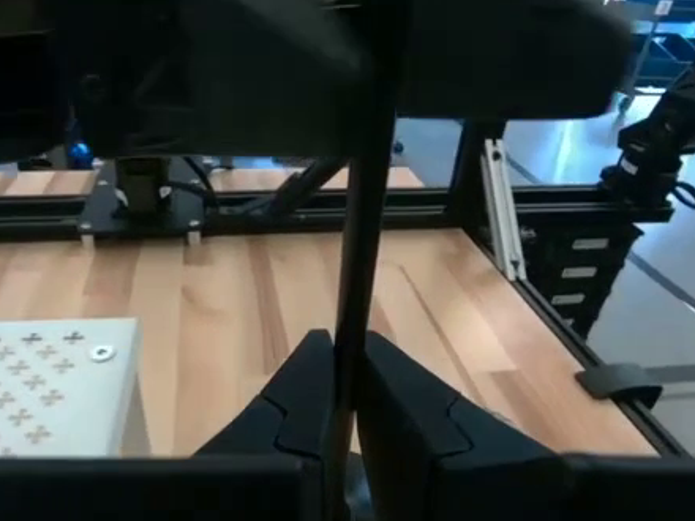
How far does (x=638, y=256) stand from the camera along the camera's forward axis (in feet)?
7.985

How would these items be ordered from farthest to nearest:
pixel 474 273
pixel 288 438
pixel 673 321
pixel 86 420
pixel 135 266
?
1. pixel 673 321
2. pixel 474 273
3. pixel 135 266
4. pixel 86 420
5. pixel 288 438

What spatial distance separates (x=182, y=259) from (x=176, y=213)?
0.196ft

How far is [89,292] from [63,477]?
1.559ft

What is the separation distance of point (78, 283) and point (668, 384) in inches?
70.28

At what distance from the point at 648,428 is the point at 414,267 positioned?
0.807 feet

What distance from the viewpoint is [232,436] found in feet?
0.202

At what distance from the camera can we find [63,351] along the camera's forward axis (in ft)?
0.633

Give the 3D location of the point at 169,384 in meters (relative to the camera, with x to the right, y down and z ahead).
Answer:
(-0.133, 0.093, 0.369)

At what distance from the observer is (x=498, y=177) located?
56.7 centimetres

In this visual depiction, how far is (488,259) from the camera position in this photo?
22.51 inches

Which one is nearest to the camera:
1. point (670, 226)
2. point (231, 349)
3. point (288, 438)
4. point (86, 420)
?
point (288, 438)

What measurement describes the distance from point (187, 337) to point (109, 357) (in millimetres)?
229

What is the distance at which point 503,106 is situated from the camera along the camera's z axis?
0.272 feet

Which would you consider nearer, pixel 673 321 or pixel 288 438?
pixel 288 438

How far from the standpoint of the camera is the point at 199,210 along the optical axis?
21.87 inches

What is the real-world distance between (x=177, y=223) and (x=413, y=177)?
1.161ft

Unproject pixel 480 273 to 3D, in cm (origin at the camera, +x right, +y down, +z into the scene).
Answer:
(13.6, 1.4, 54.4)

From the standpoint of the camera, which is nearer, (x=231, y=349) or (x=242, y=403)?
(x=242, y=403)

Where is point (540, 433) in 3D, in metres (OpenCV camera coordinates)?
(0.134, 0.121, 0.367)

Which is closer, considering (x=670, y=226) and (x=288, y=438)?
(x=288, y=438)

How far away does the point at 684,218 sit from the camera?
9.383 feet

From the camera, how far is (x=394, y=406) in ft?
0.242
